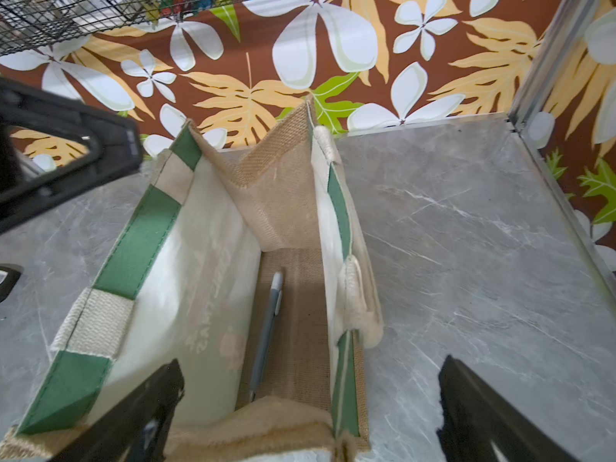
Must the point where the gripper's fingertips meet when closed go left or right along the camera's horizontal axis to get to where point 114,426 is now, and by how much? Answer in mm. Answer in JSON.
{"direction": "left", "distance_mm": 50}

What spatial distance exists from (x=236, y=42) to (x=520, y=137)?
0.536m

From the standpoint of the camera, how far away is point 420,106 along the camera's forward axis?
53.6 cm

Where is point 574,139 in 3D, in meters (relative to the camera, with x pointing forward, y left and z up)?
(0.427, -0.434, 0.138)

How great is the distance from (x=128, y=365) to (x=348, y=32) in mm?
512

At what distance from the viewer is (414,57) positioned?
1.523ft

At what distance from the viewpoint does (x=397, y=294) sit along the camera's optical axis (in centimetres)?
36.7

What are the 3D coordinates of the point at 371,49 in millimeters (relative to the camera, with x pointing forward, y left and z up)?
(456, -111, 296)

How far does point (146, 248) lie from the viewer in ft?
0.687

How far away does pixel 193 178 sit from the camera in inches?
10.08

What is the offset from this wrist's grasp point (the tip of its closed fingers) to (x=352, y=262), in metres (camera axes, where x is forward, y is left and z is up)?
(0.050, -0.026, 0.034)

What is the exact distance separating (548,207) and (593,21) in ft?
0.855

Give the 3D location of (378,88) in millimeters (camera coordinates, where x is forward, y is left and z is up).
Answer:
(510, -138, 260)

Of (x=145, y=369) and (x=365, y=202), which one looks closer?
(x=145, y=369)

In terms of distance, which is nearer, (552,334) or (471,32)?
(552,334)

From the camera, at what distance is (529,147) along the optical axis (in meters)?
0.509

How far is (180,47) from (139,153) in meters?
0.471

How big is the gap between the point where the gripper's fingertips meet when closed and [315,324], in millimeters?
268

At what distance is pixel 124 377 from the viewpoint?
0.181 m

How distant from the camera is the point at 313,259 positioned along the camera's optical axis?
0.404m

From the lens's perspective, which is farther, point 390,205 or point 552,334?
point 390,205

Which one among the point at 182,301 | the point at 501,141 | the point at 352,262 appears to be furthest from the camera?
the point at 501,141

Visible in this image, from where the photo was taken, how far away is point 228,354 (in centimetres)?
30.7

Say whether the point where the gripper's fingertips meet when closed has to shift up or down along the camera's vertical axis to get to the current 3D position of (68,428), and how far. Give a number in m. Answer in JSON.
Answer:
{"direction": "down", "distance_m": 0.058}

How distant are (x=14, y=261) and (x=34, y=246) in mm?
40

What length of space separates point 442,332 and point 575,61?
0.461 metres

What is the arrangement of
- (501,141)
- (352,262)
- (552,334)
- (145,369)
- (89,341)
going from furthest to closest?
(501,141) > (552,334) > (145,369) > (89,341) > (352,262)
